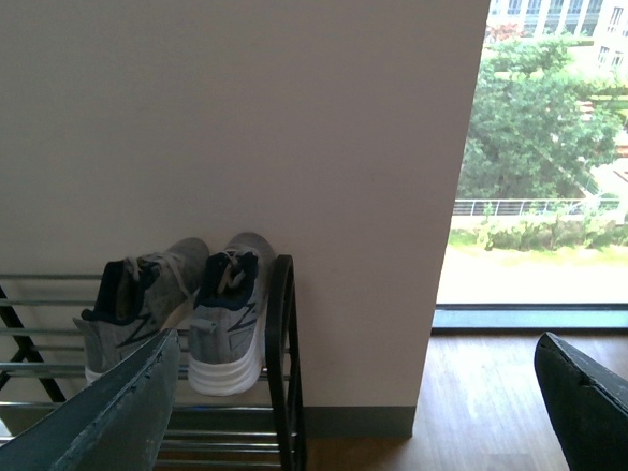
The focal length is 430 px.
What depth does the camera see the shoes seen at x=229, y=312 at in mm? roughly 444 mm
Which object lies further away from the lens, point x=4, y=315 or point x=402, y=373? point x=402, y=373
Please tell me whether point x=205, y=382 or point x=180, y=247 is farther from the camera. point x=180, y=247
